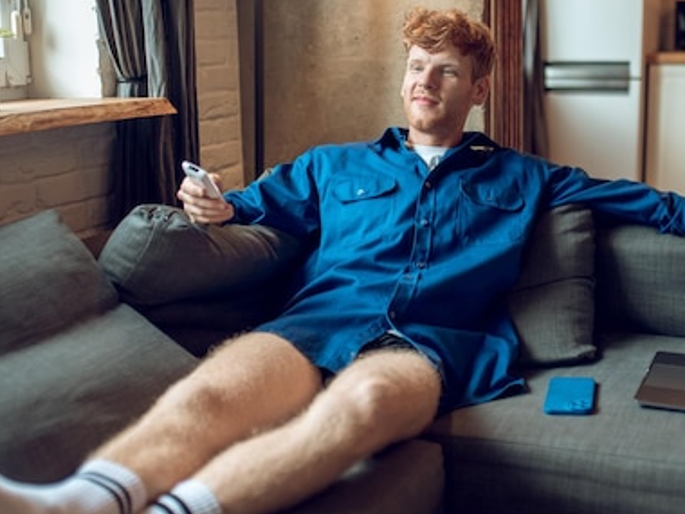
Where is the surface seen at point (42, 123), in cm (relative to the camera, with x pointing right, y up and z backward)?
(-65, 29, -234)

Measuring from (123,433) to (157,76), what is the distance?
1348mm

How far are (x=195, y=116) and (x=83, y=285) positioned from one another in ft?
3.36

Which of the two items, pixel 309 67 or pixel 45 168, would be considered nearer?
pixel 45 168

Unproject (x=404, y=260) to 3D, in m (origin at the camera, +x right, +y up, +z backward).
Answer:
(0.13, -0.01, -2.23)

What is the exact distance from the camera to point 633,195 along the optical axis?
2348mm

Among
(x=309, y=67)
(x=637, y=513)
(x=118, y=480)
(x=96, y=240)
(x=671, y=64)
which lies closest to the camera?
(x=118, y=480)

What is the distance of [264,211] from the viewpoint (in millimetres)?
2353

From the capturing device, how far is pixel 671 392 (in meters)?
1.96

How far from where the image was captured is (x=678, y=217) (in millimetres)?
2291

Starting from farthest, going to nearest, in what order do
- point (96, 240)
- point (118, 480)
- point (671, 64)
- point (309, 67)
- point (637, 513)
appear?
1. point (671, 64)
2. point (309, 67)
3. point (96, 240)
4. point (637, 513)
5. point (118, 480)

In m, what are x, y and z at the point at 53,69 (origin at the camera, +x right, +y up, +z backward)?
(-0.74, 0.48, -2.79)

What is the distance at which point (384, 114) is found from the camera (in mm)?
3676

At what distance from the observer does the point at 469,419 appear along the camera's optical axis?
1.92 metres

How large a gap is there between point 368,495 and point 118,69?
1499mm

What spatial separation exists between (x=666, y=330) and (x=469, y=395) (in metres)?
0.59

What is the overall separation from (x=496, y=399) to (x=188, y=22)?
53.6 inches

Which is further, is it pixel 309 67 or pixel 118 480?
pixel 309 67

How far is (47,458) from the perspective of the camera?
62.7 inches

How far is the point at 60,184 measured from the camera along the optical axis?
8.49 feet

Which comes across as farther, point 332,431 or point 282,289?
point 282,289

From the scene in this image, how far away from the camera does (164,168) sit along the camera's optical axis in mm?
2751

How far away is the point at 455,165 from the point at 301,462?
961 mm
